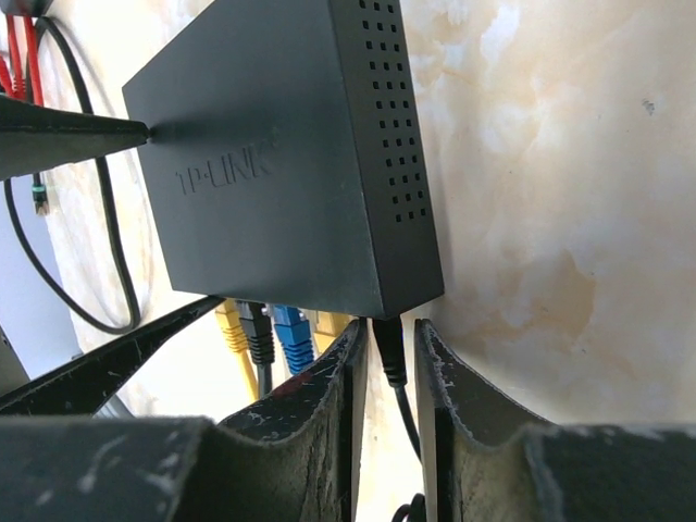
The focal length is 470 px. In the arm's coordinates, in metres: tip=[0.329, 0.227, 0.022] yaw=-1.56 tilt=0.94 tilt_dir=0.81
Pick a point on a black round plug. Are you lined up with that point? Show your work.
Black round plug: at (389, 347)
Spot straight below the gripper: (391, 329)
Error right in the picture ≈ 0.006 m
Error up in the picture ≈ -0.002 m
Picture right, in the arm's axes = (cos(yaw), sin(yaw)) = (cos(-1.56), sin(-1.56)) = (0.011, -1.000)
Picture up, in the arm's axes = (-sin(yaw), cos(yaw)) = (1.000, 0.011)
Move = error right · picture right + error up · picture up = 0.006 · (0.011, -1.000) + (-0.002) · (1.000, 0.011) = (-0.002, -0.006) m
Goal = tip + move = (0.329, 0.227) + (-0.002, -0.006) = (0.327, 0.221) m
Distance to move = √((-0.002)² + (-0.006)²) = 0.006 m
Lined up (within 0.02 m)? 0.006 < 0.02, so yes
